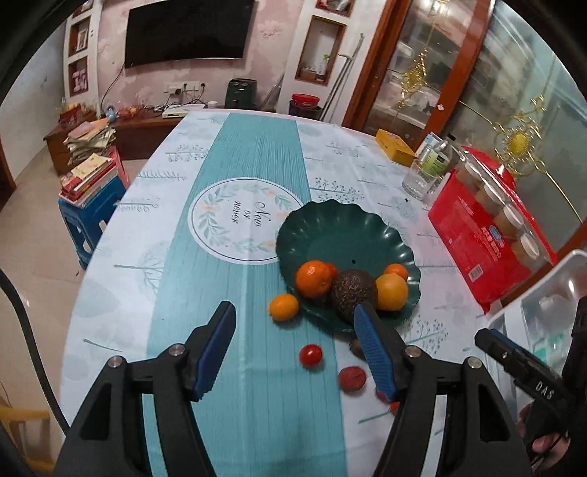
Question: Is the spot at pixel (289, 167) set back farther from the camera than the spot at pixel (481, 240)? Reply YES or NO.
Answer: YES.

